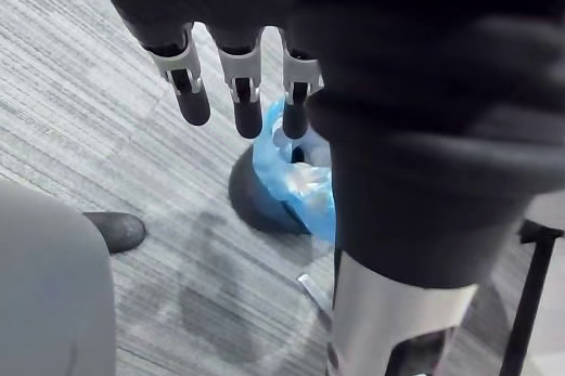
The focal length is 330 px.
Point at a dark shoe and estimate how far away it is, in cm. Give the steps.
Pixel: (123, 230)
Edge pixels: (114, 212), (114, 253)
Apparent span = 253 - 212 = 41 px
Actual span: about 6.2 cm
Depth = focal length * actual span / apparent span = 330 * 6.2 / 41 = 49.9 cm
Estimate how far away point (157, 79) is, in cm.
57.3
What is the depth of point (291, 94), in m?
0.14
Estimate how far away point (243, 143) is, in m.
0.64
